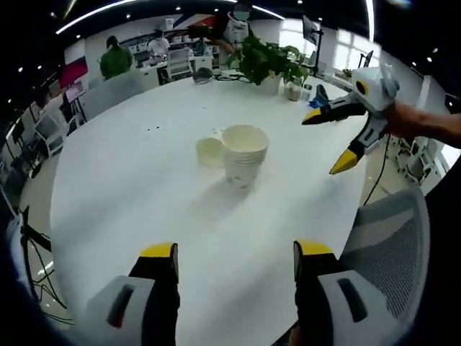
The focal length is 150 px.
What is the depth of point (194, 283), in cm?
18.3
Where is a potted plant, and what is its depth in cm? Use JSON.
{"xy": [263, 63], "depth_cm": 54.8}
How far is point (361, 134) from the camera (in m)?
0.171
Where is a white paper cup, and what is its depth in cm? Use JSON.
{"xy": [245, 142], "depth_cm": 24.3}
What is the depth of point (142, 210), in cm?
26.0
